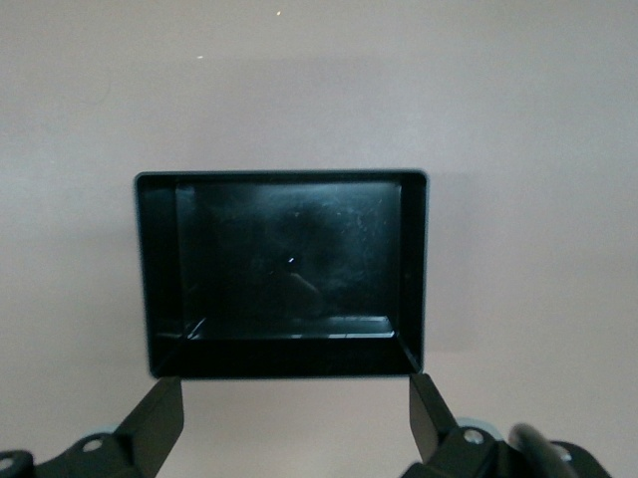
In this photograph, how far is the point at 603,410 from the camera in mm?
566

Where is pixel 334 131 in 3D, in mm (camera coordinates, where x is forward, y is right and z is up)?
(510, 17, 144)

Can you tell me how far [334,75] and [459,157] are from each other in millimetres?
198

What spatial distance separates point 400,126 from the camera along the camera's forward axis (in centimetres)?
50.9

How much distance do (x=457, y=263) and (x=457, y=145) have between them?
16.0 centimetres

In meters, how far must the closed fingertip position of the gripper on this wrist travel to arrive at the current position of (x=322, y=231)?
0.37

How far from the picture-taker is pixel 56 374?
55.8 cm

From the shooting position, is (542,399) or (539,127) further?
(542,399)

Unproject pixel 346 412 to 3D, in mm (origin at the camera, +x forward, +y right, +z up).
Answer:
(567, 37, -254)

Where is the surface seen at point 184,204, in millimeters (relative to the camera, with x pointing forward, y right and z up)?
(523, -185, 49)

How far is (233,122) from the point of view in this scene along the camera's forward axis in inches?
20.02

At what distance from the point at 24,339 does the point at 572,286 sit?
0.79 m

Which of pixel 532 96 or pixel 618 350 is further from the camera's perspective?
pixel 618 350

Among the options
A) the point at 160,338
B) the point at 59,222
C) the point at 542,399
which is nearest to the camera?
the point at 160,338

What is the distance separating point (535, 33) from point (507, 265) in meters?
0.30

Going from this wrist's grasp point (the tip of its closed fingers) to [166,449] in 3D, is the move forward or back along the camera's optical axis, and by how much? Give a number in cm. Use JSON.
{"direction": "back", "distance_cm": 2.9}

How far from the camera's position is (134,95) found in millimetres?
503

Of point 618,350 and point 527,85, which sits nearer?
point 527,85

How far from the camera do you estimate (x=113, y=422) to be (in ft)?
1.86

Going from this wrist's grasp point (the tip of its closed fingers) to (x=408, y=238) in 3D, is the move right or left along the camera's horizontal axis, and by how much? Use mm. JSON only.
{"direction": "right", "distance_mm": 125}

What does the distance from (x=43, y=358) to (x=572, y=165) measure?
0.79m

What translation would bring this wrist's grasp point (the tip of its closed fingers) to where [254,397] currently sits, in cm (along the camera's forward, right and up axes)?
(40.0, -8.7, -17.1)

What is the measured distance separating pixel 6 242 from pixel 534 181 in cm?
73.1

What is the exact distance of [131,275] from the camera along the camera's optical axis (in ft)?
1.76

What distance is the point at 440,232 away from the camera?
529mm

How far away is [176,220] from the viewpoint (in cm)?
52.5

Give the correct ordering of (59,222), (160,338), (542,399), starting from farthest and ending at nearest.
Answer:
1. (542,399)
2. (59,222)
3. (160,338)
